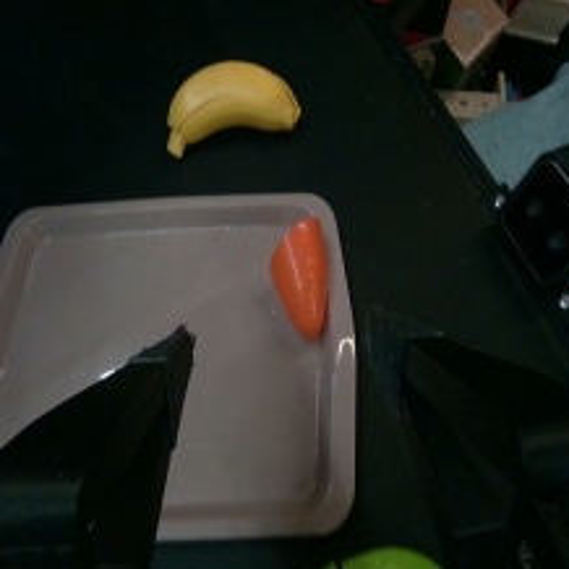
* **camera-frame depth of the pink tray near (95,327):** 26.0 centimeters
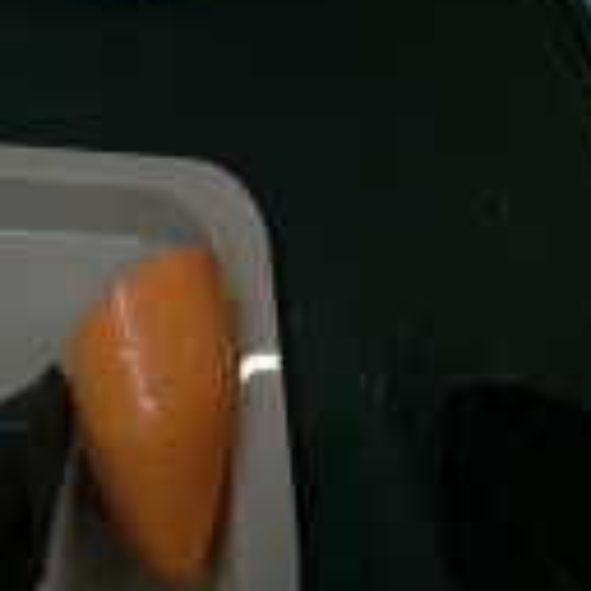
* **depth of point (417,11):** 21.8 centimeters
